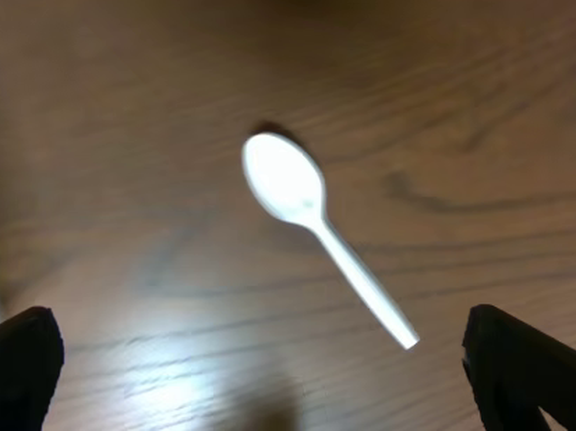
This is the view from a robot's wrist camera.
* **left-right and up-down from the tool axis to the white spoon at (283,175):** 18mm to the right, 47mm down
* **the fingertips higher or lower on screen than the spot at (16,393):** higher
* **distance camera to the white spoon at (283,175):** 289mm
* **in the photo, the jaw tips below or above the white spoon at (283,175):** below
